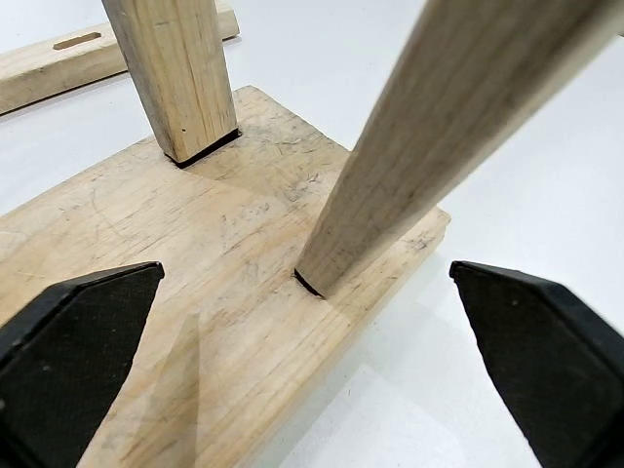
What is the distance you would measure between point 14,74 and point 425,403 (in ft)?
0.949

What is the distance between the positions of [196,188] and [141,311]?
70 mm

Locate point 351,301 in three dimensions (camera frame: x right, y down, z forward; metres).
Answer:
(0.016, 0.019, 0.110)

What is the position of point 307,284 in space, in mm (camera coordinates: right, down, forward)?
(-1, 12, 113)

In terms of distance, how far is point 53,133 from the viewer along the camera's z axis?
175mm

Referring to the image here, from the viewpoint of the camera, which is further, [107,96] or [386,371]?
[107,96]

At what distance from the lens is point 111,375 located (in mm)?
73

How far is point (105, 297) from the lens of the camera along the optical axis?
0.073 metres

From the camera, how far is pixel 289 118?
16.1cm

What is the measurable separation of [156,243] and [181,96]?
6.1 centimetres

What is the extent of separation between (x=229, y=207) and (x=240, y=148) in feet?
0.121

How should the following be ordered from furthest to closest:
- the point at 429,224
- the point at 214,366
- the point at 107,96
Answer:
the point at 107,96, the point at 429,224, the point at 214,366

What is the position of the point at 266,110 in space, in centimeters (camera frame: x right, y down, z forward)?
(-2.4, -7.8, 16.4)

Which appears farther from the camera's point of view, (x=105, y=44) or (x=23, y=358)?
(x=105, y=44)

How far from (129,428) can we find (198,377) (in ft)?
0.078

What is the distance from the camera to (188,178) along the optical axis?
140 mm

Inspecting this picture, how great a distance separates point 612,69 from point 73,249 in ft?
1.245

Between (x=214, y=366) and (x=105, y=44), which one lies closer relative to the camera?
(x=214, y=366)

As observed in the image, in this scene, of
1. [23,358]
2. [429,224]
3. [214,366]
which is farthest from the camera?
[429,224]

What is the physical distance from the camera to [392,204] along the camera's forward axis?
6.4cm

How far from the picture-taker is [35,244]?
0.397 feet

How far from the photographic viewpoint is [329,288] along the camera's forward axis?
106 millimetres

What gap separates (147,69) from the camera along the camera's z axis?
108 millimetres
